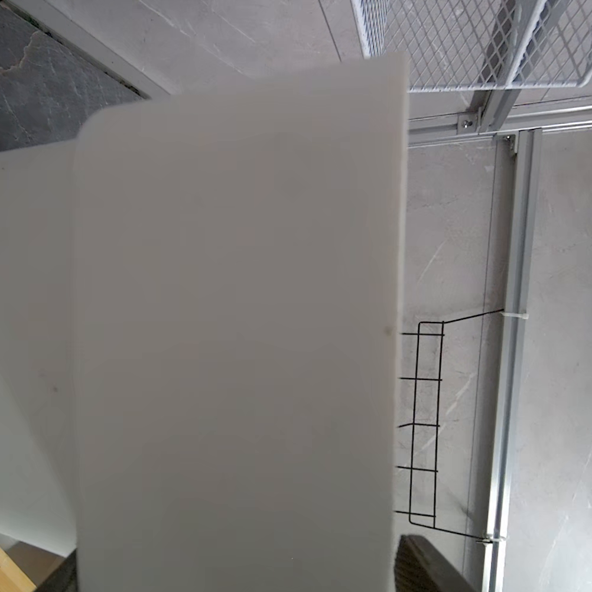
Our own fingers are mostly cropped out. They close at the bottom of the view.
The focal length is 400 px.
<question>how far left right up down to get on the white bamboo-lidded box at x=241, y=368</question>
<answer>left by 0.3 centimetres, up by 5.1 centimetres</answer>
